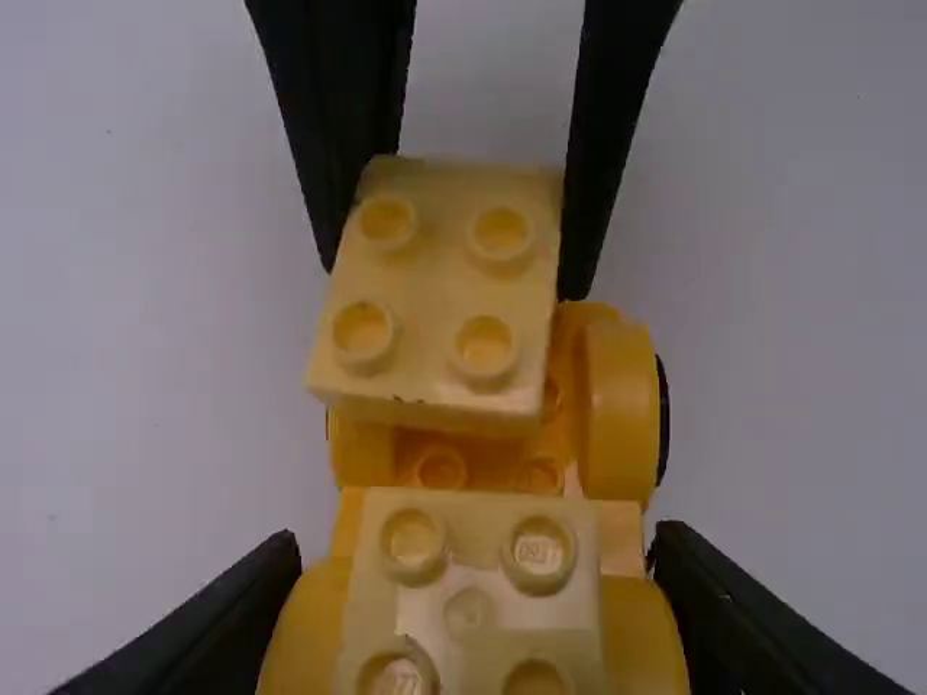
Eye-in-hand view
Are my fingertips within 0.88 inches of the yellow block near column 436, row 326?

No

